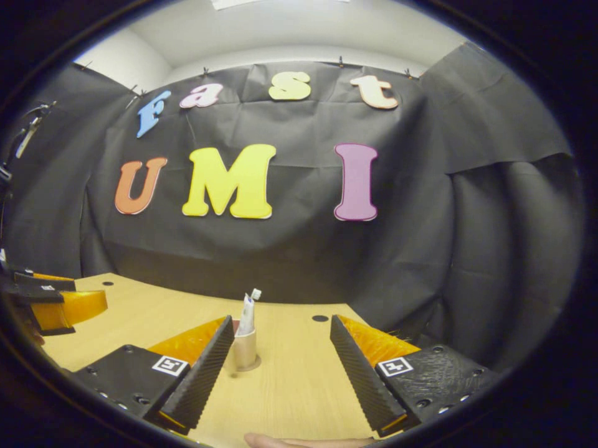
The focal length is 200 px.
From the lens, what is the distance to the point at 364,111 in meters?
0.684

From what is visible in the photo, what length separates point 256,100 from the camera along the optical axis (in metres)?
0.752

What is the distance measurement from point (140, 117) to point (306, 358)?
1.555m

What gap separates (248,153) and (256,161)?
56 mm

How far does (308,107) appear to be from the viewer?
73.0cm

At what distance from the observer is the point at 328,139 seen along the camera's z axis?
70.0cm

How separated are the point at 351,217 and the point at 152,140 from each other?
3.428 ft

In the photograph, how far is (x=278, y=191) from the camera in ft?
2.277

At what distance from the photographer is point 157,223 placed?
676 millimetres

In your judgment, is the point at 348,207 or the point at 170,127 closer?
the point at 348,207

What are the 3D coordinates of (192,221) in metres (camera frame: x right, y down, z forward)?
(-0.411, -0.012, 0.693)

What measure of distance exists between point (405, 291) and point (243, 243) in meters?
0.651

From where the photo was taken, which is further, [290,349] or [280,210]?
[280,210]

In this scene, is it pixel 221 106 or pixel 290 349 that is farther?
pixel 221 106

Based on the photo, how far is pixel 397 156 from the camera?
0.659 meters

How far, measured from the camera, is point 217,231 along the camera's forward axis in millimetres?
689

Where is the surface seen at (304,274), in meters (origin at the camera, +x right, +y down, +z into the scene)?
(0.021, 0.210, 0.708)
